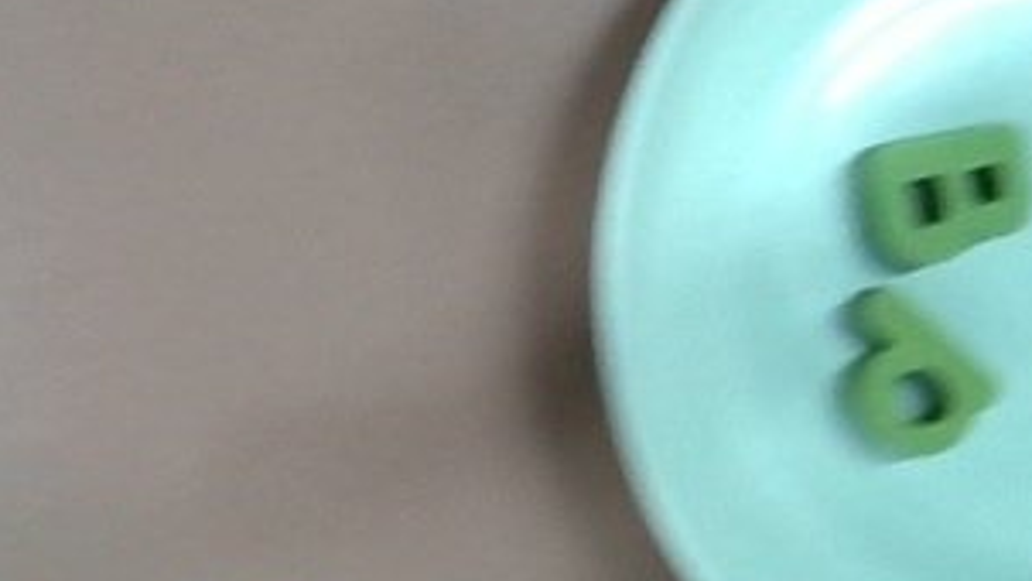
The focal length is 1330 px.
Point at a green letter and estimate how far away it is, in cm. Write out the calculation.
Position in the image: (944, 193)
Endpoints: (862, 213), (1029, 179)
Size in pixels = sqrt((1029 - 862)^2 + (213 - 179)^2) = 170 px
Physical size ≈ 3.3 cm
Distance = focal length * physical size / size in pixels = 1330 * 3.3 / 170 = 25.8 cm
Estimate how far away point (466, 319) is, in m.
0.268
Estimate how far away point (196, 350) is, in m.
0.267
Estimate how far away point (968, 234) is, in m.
0.257
